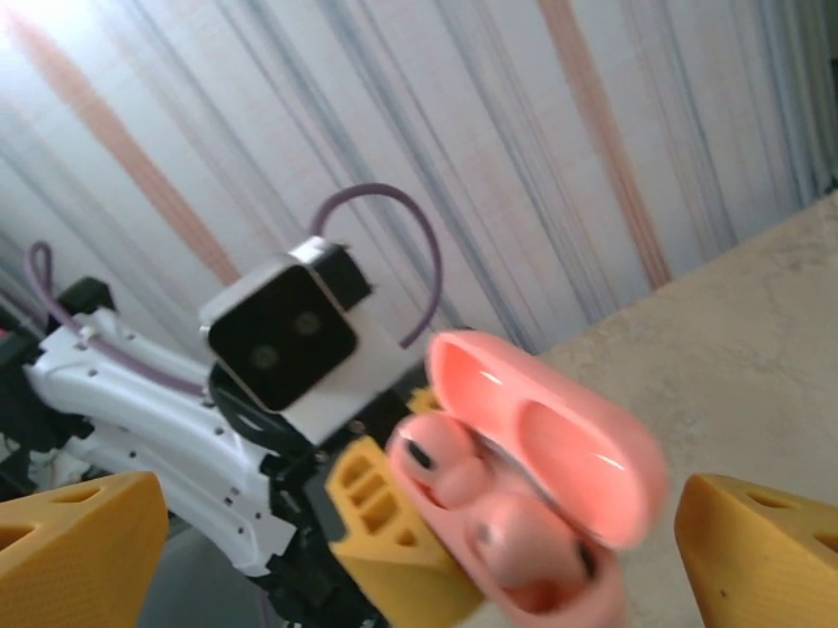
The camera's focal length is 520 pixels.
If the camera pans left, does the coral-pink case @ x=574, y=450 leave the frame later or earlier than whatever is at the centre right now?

earlier

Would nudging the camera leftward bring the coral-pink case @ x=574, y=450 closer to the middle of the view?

no

